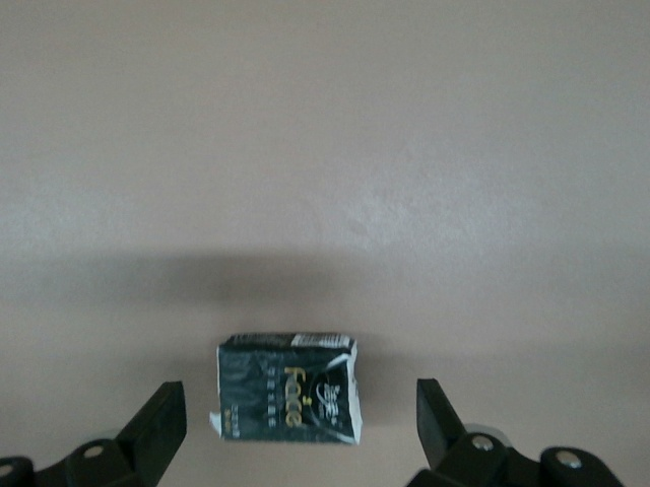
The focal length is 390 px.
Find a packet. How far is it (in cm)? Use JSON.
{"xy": [286, 401], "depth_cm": 19.9}
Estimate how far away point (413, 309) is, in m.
0.227
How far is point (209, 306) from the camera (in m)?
0.228
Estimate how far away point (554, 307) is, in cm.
22.6
